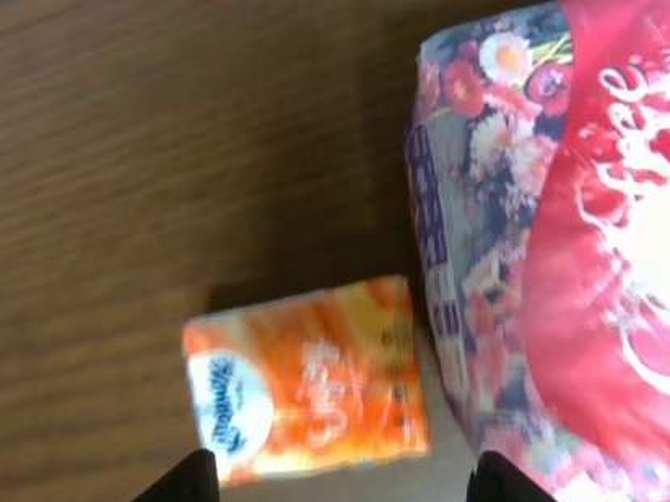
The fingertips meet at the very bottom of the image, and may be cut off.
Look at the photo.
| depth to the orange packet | 16.0 centimetres |
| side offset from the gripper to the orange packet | Left by 0.9 centimetres |
